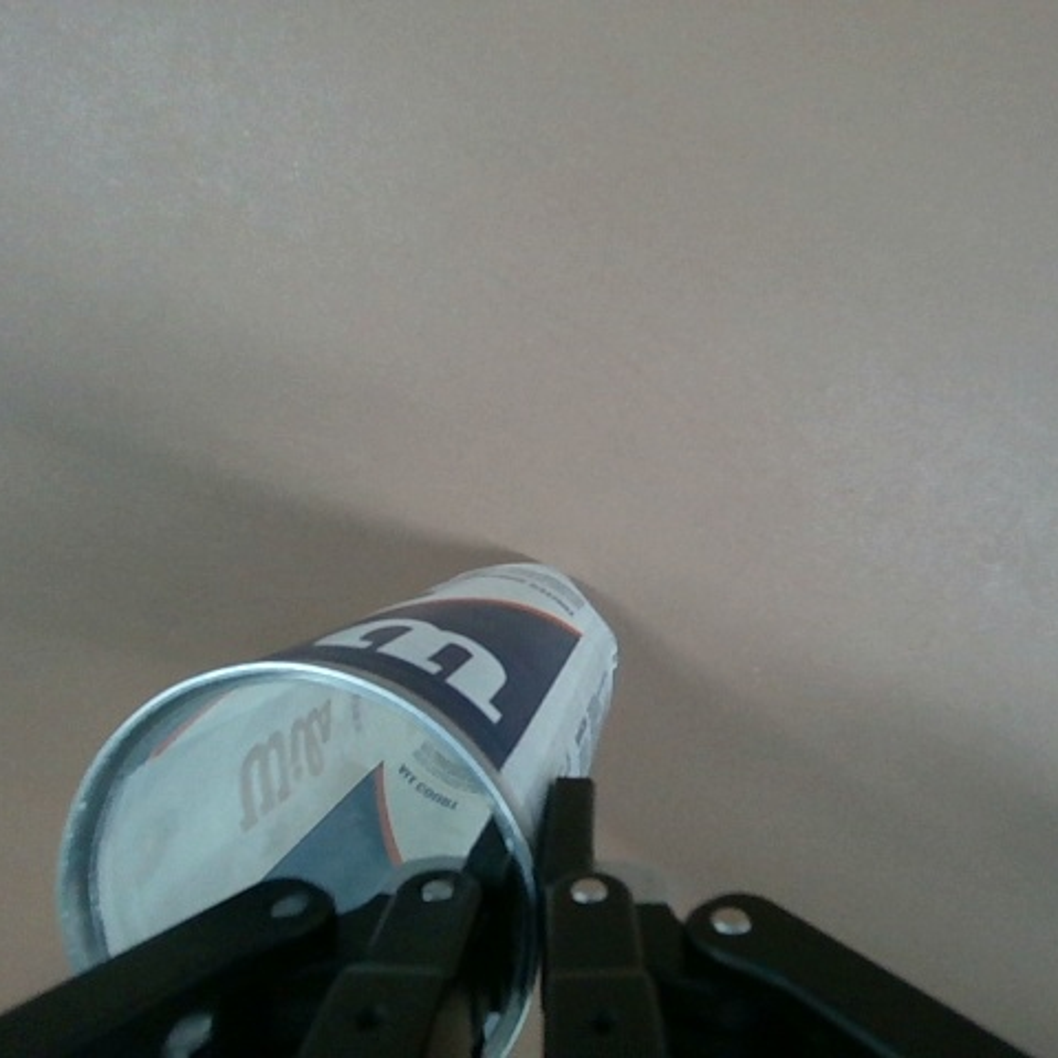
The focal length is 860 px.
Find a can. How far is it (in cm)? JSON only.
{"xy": [342, 761], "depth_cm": 20.9}
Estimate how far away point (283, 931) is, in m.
0.11
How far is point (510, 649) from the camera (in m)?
0.18
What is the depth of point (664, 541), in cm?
33.0
